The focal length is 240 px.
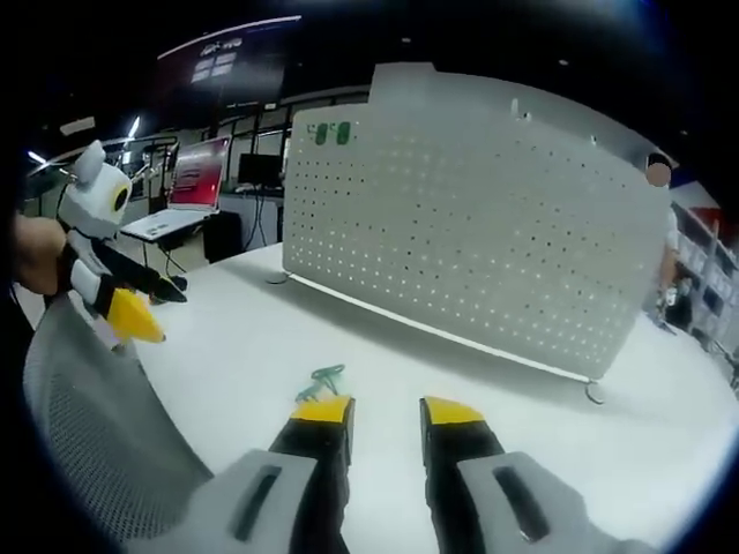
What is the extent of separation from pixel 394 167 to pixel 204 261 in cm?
290.4

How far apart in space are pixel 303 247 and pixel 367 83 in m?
3.696

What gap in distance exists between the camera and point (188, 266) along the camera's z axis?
214.3 cm

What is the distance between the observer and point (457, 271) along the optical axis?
14.39 inches

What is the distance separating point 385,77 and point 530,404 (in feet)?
11.181

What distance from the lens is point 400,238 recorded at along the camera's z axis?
0.390 metres

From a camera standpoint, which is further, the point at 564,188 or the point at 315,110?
the point at 315,110

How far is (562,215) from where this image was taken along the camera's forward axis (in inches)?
10.49

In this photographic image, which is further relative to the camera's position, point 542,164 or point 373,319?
point 373,319

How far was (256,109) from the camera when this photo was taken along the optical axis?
476 millimetres

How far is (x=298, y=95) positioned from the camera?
3279mm

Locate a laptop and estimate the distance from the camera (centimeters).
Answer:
(191,191), 59.3 centimeters

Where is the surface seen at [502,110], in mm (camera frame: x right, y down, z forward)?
(1345, -1962, 2006)

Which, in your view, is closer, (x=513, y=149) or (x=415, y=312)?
(x=513, y=149)

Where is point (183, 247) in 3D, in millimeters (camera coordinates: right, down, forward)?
(-2922, -519, 2633)

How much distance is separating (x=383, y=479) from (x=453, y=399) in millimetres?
144

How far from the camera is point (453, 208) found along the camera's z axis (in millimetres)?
338

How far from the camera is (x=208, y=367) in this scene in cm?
25.1
